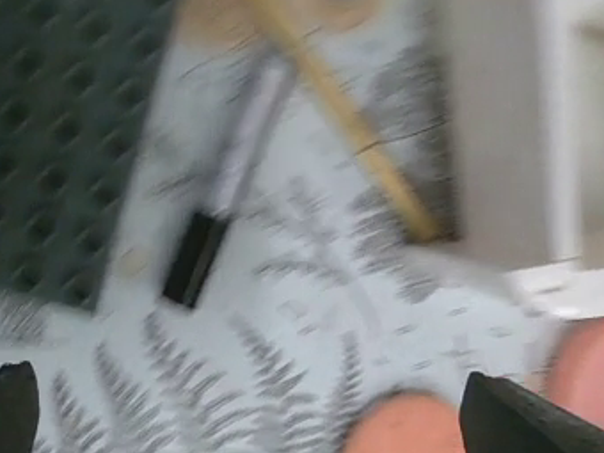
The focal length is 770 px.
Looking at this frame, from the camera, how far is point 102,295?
0.833 ft

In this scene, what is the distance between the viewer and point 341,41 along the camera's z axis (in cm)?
27.0

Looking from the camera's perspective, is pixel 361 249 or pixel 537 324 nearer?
pixel 361 249

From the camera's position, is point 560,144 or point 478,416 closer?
point 478,416

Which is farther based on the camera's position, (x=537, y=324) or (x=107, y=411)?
(x=537, y=324)

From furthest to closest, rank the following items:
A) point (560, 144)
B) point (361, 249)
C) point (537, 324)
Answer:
point (537, 324) > point (361, 249) > point (560, 144)

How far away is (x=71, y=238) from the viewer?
242 millimetres

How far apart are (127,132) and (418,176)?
0.105 metres

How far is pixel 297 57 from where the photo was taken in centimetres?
26.6

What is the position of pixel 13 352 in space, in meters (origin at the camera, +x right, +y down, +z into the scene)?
(-0.097, 0.042, 0.248)

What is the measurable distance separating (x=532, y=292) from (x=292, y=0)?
0.127m

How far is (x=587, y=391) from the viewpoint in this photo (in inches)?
11.27

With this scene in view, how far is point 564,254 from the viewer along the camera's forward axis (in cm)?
21.2

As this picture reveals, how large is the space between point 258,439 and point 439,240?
9.7 cm

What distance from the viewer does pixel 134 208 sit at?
10.04 inches

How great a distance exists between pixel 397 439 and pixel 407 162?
0.101m

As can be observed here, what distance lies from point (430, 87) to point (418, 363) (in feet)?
0.329

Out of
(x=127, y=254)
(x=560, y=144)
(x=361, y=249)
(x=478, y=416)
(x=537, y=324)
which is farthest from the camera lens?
(x=537, y=324)

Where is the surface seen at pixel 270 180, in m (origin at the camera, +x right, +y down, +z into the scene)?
(-0.011, -0.015, 0.267)

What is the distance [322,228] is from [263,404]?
66mm

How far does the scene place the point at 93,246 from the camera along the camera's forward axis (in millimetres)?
243

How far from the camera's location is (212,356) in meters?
0.265

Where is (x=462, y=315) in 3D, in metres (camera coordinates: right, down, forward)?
(0.060, 0.034, 0.289)
